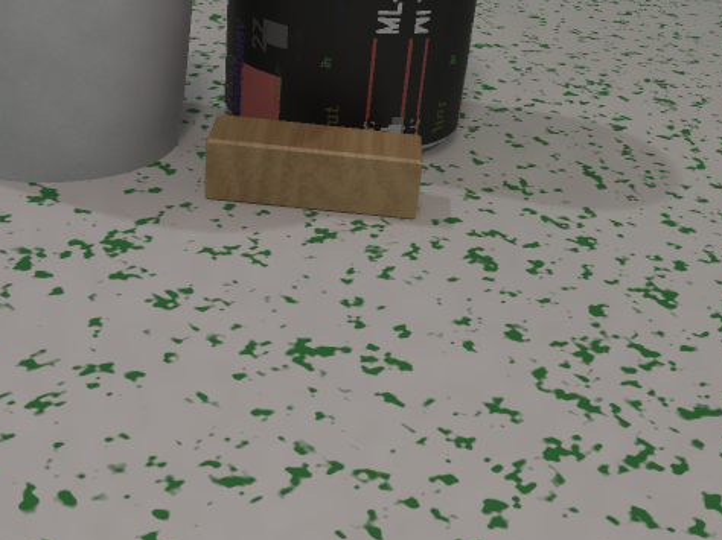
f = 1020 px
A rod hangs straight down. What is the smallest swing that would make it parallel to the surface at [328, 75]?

Approx. 0°.

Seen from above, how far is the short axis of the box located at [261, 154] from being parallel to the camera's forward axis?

Approx. 2°.

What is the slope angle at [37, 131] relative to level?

Approx. 85°.

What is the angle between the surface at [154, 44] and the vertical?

Approx. 4°.

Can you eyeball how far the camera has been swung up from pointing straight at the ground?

Approx. 61°.

